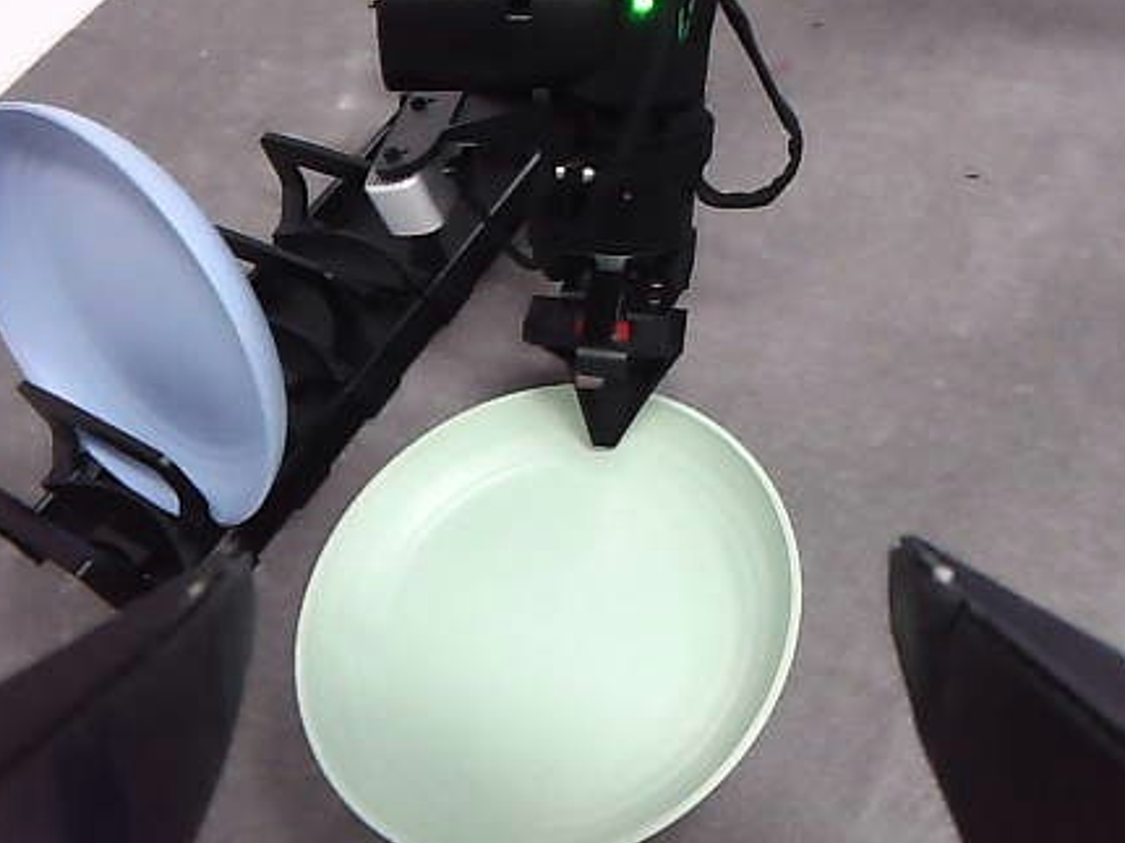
<question>the green plate @ (546, 666), width</question>
<answer>roughly 20 centimeters</answer>
<question>What's the z-distance of the rack @ (348, 330) from the camera?</question>
<answer>roughly 56 centimeters</answer>
<question>Tell me the distance between the rack @ (348, 330) and the blue plate @ (108, 293).</question>
<answer>roughly 11 centimeters</answer>
<question>For the green plate @ (546, 666) and the blue plate @ (108, 293), whose distance to the camera is larger?</question>
<answer>the blue plate</answer>
